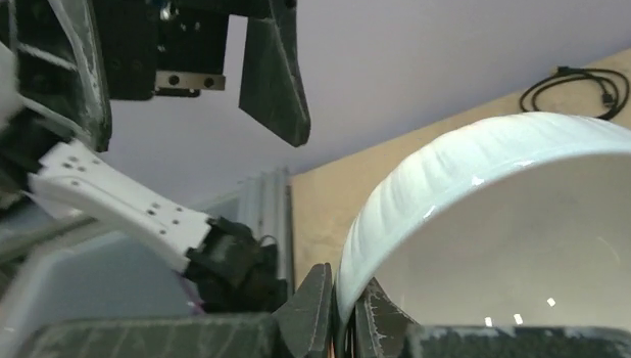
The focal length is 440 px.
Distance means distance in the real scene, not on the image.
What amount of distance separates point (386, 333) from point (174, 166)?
0.82 m

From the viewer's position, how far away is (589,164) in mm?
126

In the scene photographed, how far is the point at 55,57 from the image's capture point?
19.2 cm

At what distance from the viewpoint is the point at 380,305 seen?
0.10 metres

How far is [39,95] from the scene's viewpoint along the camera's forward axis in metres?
0.19

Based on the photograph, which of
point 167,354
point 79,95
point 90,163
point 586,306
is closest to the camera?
point 167,354

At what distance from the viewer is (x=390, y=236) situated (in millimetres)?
103

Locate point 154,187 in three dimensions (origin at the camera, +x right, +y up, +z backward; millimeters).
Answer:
(-309, -16, -885)

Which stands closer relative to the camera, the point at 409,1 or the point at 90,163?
the point at 90,163

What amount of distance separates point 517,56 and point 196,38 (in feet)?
2.17

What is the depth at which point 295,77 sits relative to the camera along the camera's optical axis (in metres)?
0.21

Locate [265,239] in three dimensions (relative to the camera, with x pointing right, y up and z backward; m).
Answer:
(-0.076, -0.095, -0.708)

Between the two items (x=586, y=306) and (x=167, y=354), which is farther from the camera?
(x=586, y=306)

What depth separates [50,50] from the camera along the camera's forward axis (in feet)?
0.63

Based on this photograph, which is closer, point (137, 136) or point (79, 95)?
point (79, 95)

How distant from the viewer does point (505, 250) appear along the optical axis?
15.7 centimetres

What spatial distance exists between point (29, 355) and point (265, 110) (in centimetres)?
19.9

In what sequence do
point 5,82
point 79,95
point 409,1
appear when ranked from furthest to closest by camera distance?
point 409,1, point 5,82, point 79,95

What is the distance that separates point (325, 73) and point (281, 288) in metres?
0.36

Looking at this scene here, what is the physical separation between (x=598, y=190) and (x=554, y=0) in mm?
695

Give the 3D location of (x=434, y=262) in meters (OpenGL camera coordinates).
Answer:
(0.042, -0.029, -0.154)

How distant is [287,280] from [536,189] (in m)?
0.53

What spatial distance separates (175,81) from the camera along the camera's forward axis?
10.04 inches
